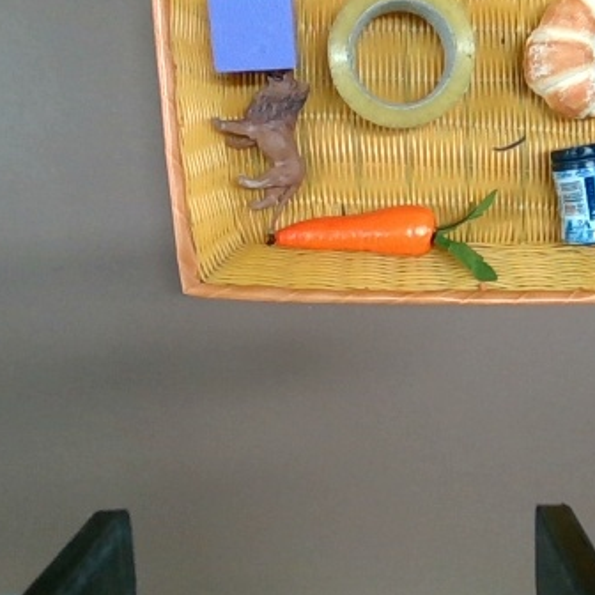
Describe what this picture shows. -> A woven basket on a plain grey surface holds a carrot, a brown toy lion, a roll of clear tape, a purple block, a bread roll and a small dark-lidded container, with dark gripper tips at the bottom of the view.
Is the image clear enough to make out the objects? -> Yes, the objects are evenly lit and easy to make out, though the image is a little soft and grainy.
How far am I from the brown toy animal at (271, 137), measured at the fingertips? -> 415 millimetres
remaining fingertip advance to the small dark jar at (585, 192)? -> 376 millimetres
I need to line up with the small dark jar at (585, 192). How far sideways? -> right by 172 millimetres
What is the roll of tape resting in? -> The roll of tape is resting in a yellow woven basket.
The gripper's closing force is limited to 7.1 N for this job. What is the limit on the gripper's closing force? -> The closing force is limited to 7.1 N.
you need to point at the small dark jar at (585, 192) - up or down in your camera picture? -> up
